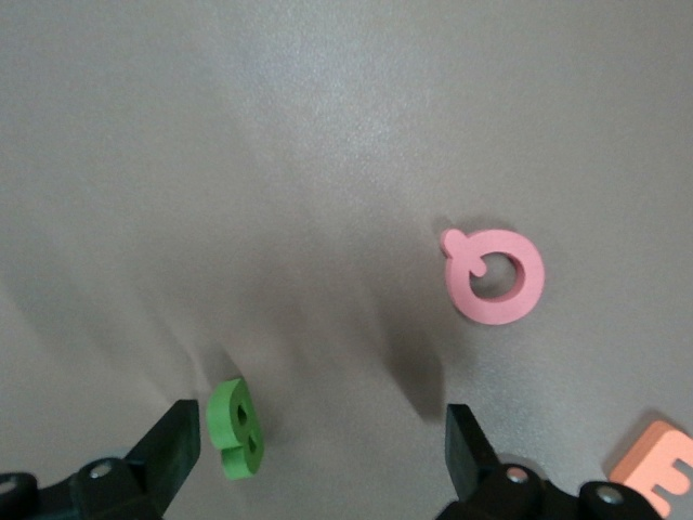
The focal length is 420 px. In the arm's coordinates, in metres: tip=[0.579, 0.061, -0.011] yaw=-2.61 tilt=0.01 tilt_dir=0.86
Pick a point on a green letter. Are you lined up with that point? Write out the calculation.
Green letter: pixel (238, 427)
Going straight down, the gripper lands at: (323, 423)
Error right in the picture ~ -0.028 m
Error up in the picture ~ 0.008 m
Picture right, in the arm's axes = (cos(yaw), sin(yaw)) = (cos(-2.61), sin(-2.61)) = (-0.862, -0.507)
Picture up, in the arm's axes = (-sin(yaw), cos(yaw)) = (0.507, -0.862)
Move = error right * picture right + error up * picture up = -0.028 * (-0.862, -0.507) + 0.008 * (0.507, -0.862) = (0.028, 0.007) m
Goal = tip + move = (0.579, 0.061) + (0.028, 0.007) = (0.607, 0.068) m
Distance to move = sqrt(0.028**2 + 0.007**2) = 0.029 m
Lined up (within 0.02 m)? 0.029 >= 0.02, so no
